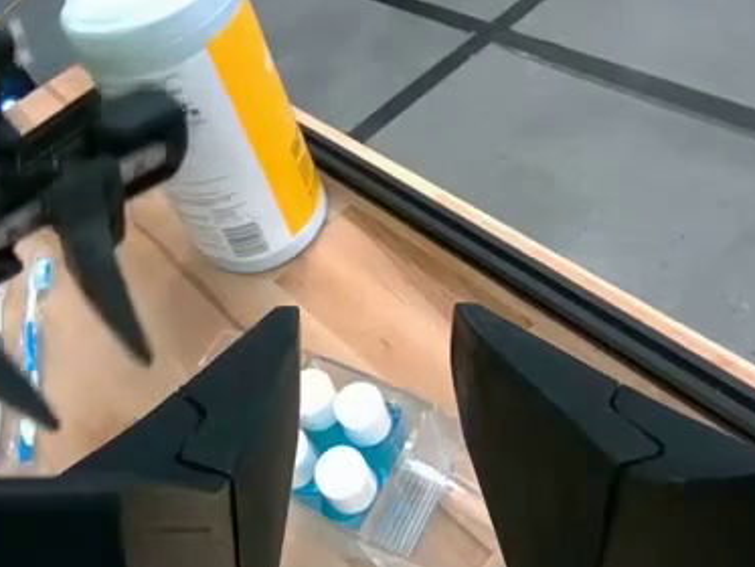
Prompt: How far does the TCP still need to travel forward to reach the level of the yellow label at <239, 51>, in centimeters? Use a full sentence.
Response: Moving straight along its axis, the tool tip reaches the level of the yellow label at <239, 51> after 29.5 cm.

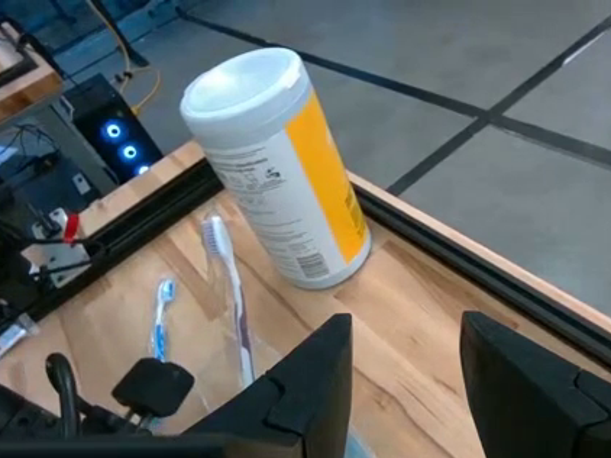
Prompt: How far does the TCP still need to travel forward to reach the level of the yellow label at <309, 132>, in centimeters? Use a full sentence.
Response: Moving straight along its axis, the tool tip reaches the level of the yellow label at <309, 132> after 29.3 cm.

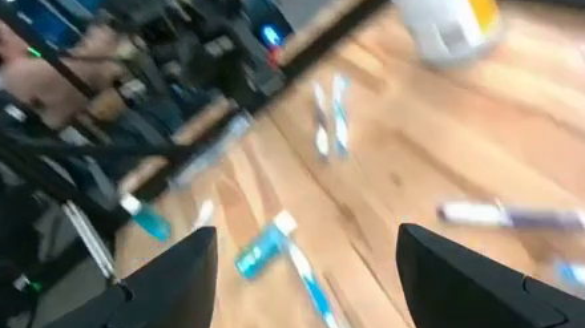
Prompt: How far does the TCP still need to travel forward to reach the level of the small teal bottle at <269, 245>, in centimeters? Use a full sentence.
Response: Moving straight along its axis, the tool tip reaches the level of the small teal bottle at <269, 245> after 37.4 cm.

